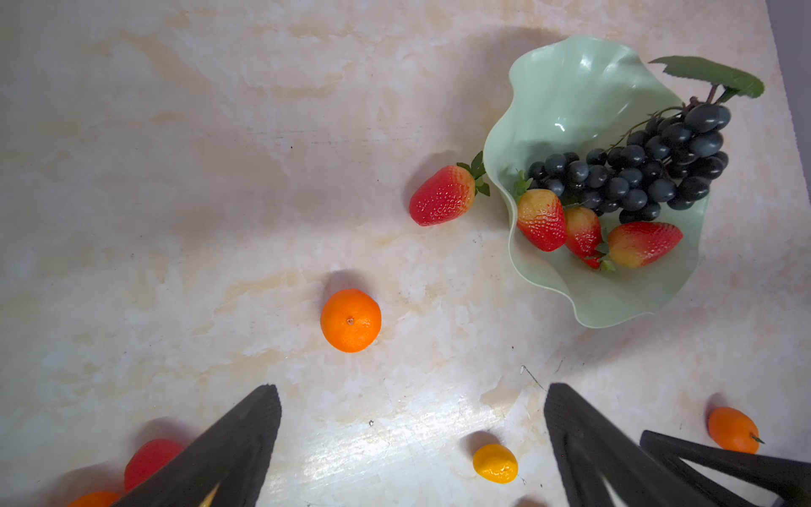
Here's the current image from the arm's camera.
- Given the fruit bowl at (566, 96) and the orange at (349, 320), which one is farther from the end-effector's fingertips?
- the fruit bowl
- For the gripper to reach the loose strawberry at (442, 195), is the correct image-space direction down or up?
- up
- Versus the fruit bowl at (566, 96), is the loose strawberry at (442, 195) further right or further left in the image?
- left
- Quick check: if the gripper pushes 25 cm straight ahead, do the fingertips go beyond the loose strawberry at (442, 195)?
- yes
